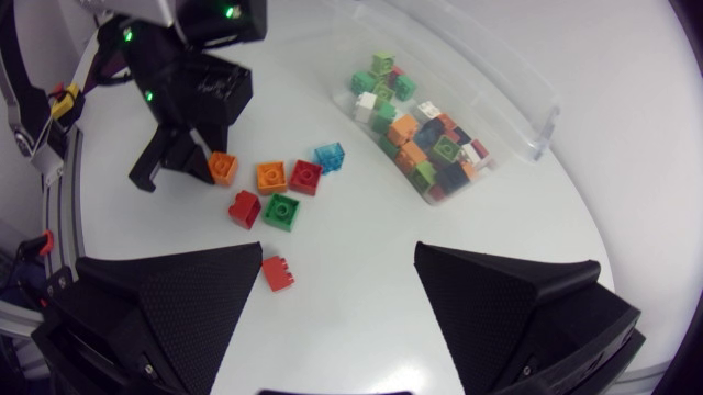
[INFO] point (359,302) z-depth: 246mm
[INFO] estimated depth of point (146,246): 228mm
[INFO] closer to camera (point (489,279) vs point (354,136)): Point (489,279)
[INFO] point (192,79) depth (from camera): 154mm
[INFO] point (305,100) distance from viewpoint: 366mm
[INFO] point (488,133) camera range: 178mm
